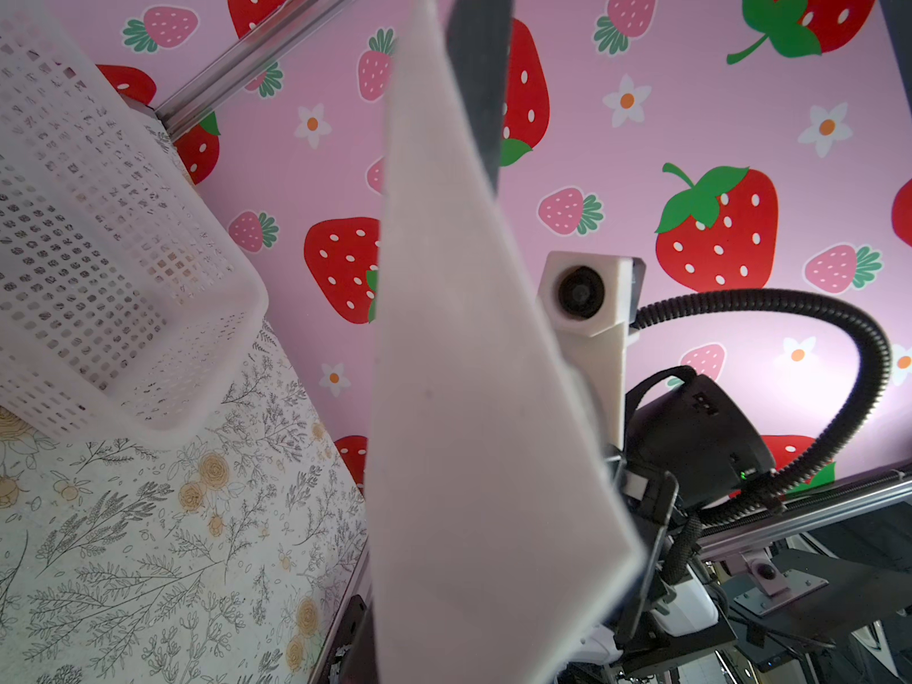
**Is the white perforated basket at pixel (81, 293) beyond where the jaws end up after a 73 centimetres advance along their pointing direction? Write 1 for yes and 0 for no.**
0

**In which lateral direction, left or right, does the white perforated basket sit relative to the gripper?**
Left.

